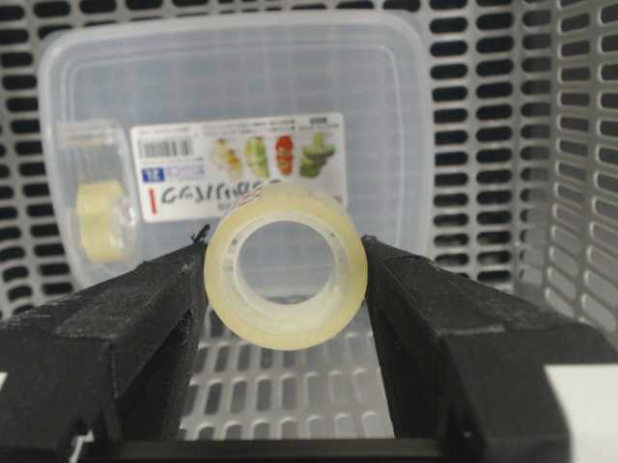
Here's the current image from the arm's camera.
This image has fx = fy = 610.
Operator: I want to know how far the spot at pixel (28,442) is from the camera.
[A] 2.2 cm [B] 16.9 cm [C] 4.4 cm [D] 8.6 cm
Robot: D
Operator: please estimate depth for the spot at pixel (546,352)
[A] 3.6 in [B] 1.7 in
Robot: A
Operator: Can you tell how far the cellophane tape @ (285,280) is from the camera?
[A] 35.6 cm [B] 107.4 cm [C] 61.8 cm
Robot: A
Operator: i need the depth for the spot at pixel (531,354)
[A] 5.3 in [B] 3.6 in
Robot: B
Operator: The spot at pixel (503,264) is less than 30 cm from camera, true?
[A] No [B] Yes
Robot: A
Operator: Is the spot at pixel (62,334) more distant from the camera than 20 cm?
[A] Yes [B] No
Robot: B
